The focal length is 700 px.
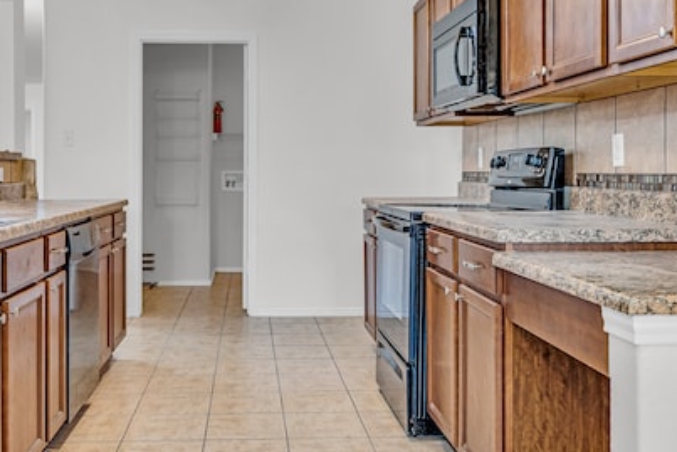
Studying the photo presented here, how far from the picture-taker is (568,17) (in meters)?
2.14

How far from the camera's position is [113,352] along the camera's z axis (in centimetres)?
358

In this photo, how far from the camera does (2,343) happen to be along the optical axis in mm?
1862

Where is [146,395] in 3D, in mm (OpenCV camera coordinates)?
(-866, 765, 3159)

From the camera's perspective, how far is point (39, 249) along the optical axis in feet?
7.24

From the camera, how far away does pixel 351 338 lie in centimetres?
436

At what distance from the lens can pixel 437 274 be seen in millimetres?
2567

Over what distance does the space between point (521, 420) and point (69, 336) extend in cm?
162

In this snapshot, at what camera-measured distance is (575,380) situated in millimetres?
1970

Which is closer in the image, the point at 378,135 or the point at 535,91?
the point at 535,91

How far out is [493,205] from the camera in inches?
125

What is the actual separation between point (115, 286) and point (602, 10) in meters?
2.52

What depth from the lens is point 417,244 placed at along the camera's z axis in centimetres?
273

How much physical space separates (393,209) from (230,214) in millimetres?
4205

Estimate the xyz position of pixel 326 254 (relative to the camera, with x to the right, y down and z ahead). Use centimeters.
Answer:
(-9, 20, 500)

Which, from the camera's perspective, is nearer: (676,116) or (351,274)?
(676,116)

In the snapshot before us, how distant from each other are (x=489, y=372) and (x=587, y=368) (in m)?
0.26

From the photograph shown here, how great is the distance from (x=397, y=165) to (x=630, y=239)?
319 cm

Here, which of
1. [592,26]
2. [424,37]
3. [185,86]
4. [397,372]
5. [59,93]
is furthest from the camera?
[185,86]

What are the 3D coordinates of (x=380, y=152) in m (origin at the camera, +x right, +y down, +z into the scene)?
(0.29, -0.53, 5.01)

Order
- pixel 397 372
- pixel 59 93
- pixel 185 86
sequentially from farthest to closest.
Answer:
1. pixel 185 86
2. pixel 59 93
3. pixel 397 372

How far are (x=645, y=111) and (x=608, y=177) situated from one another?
0.97ft

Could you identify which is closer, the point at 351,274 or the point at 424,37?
the point at 424,37
